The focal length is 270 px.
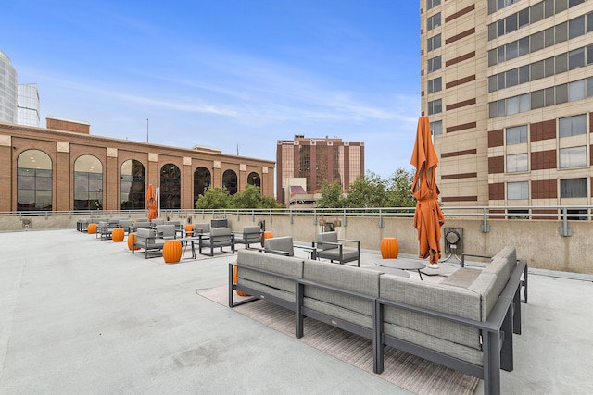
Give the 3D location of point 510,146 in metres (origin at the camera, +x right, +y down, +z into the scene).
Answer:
(20.78, -4.96, 26.67)

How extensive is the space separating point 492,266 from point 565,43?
32536 mm

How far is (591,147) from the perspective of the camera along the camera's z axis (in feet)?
73.0

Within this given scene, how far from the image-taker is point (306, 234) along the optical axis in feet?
42.5

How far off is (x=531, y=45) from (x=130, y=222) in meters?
37.0

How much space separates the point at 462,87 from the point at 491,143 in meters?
7.60

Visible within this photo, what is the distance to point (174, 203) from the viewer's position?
45.0m

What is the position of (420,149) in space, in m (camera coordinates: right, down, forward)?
(2.77, -1.08, 6.13)

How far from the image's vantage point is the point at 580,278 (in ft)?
20.9

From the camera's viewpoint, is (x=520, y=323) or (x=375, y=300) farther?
(x=520, y=323)

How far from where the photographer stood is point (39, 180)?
33.0 m

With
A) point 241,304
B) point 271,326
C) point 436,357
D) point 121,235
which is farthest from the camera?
point 121,235

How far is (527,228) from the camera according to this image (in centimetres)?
727

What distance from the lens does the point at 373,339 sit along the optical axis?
9.43 ft

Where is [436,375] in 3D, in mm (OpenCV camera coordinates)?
(1446, 1833, 2824)

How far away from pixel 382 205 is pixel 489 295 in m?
32.9

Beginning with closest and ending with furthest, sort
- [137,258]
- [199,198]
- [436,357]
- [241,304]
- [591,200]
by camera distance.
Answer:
[436,357], [241,304], [137,258], [591,200], [199,198]

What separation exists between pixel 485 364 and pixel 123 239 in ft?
56.6

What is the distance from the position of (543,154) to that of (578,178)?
3.18 m

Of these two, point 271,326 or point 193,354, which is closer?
point 193,354

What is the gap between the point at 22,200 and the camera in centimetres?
3212

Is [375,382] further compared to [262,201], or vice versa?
[262,201]

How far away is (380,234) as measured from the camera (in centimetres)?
1018
